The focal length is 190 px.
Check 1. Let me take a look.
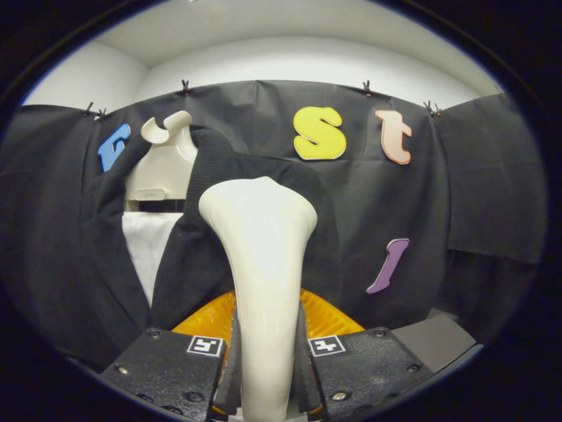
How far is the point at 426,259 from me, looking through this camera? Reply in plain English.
654 millimeters, roughly.
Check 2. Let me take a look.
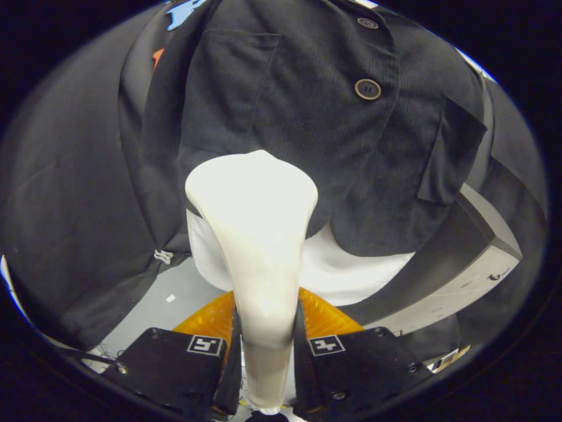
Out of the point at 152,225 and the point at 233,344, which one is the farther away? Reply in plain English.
Probably the point at 152,225.
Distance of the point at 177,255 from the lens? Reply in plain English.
The camera is 1139 millimeters from the point at 177,255.
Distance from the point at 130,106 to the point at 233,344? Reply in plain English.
About 946 millimeters.
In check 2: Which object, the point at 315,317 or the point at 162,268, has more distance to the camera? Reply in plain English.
My answer is the point at 162,268.
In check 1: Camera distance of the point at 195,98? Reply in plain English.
The point at 195,98 sits about 555 millimeters away.
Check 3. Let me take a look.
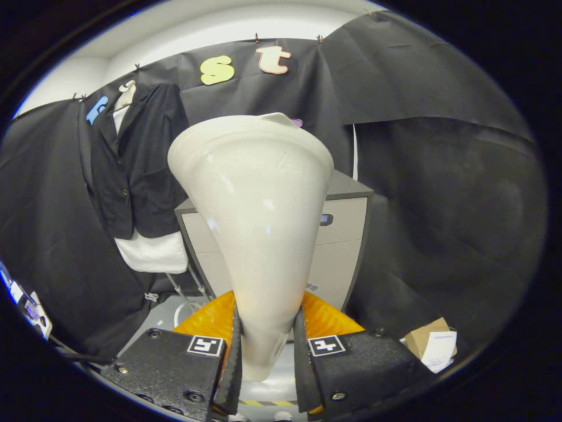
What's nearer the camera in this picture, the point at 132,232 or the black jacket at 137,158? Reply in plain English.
The closer one is the black jacket at 137,158.
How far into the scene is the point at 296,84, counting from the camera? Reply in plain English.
812 millimeters from the camera.
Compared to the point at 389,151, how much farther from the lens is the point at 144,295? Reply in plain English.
I'd say 510 millimeters.
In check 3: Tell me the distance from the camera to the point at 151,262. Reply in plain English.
That's 623 millimeters.
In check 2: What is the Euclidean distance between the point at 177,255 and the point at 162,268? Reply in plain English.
~147 millimeters
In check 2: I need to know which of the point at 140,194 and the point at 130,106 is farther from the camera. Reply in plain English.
I think the point at 140,194.
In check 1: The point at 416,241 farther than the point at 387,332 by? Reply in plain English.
That's about 612 millimeters.
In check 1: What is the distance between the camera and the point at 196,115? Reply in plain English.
I'd estimate 558 millimeters.
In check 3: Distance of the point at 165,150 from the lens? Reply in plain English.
Maybe 467 millimeters.
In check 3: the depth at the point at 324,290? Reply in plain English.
Roughly 729 millimeters from the viewpoint.
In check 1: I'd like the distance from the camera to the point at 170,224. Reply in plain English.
It's roughly 171 millimeters from the lens.
